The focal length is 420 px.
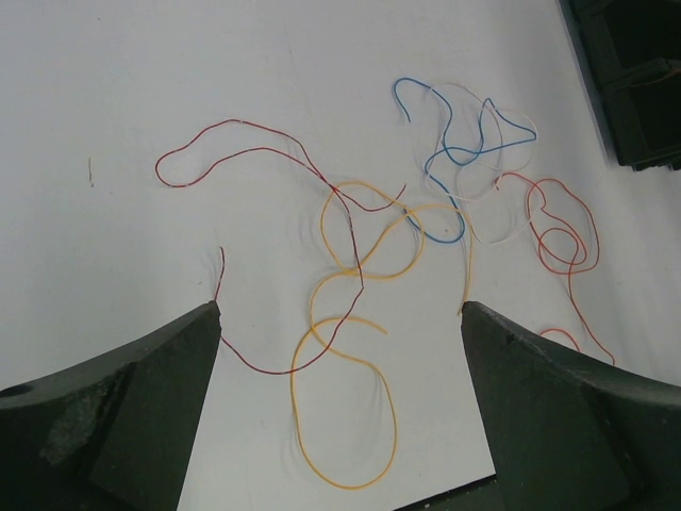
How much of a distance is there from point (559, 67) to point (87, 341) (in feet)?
2.18

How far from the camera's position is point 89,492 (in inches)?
2.92

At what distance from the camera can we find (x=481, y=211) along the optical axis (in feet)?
1.55

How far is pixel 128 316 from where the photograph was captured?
0.32 metres

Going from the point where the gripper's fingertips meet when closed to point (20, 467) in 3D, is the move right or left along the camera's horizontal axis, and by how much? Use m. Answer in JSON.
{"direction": "left", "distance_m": 0.044}

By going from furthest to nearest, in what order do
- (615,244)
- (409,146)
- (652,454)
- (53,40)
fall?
(615,244)
(409,146)
(53,40)
(652,454)

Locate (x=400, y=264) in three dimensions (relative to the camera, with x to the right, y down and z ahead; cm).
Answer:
(5.6, 0.6, 41.7)

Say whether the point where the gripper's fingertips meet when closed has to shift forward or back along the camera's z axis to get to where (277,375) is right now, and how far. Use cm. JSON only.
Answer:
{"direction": "forward", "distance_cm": 19.8}

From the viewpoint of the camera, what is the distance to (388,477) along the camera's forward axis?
0.36 m

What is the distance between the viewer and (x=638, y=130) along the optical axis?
0.56 metres

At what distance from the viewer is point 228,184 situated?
0.37 metres

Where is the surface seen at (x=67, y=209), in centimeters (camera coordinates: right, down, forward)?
(-21.2, -3.8, 31.6)

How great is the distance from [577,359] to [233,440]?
296 millimetres

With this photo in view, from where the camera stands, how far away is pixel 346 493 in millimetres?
347

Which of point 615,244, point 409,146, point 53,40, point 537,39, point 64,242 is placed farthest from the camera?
point 537,39

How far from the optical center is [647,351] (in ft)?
1.72

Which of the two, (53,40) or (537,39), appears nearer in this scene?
(53,40)

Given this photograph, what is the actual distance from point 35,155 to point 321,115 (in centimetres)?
24.8

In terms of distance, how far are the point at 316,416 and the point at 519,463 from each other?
0.27 metres

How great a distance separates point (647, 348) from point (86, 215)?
2.099 feet

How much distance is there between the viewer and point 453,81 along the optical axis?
0.50 m

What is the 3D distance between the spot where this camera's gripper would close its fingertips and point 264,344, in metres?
0.22

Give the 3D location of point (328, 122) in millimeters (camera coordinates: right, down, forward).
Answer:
(-16, -138, 423)

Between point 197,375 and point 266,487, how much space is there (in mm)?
246

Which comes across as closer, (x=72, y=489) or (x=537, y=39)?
(x=72, y=489)

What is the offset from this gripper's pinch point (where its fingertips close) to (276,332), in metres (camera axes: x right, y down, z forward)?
(-0.056, 0.045, 0.206)

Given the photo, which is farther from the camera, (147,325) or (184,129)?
(184,129)
